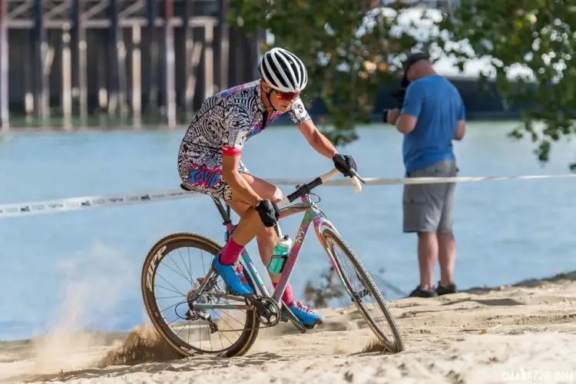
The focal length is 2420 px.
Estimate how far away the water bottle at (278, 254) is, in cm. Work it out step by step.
Endpoints: (288, 235), (272, 273)
Real size ≈ 22.2 cm
Apparent size = √((288 − 272)² + (273 − 235)²) = 41 px
Distance from the camera = focal length × real size / apparent size = 2420 × 22.2 / 41 = 1310.3 cm
